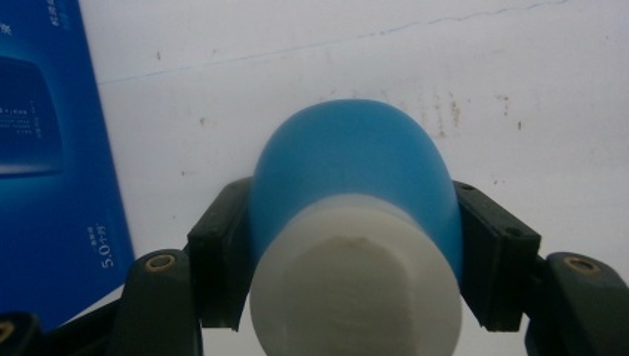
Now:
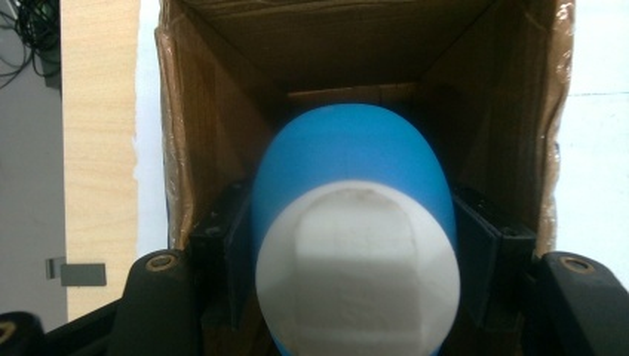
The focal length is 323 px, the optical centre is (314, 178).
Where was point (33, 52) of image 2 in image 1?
out of view
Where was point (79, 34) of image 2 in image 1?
out of view
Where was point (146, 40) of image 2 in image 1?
out of view
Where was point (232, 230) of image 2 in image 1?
on the gripper
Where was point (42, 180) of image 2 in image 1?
out of view
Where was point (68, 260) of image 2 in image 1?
out of view
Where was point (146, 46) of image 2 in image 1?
out of view
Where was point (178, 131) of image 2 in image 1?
out of view
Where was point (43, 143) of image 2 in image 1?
out of view
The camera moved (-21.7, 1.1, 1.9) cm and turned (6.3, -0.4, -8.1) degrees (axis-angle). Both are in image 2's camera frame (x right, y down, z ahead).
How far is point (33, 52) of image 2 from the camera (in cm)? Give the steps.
In image 1: out of view, so can't triangulate
Depth ≈ 106.4 cm
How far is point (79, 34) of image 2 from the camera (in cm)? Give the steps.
In image 1: out of view, so can't triangulate
Depth ≈ 28.7 cm
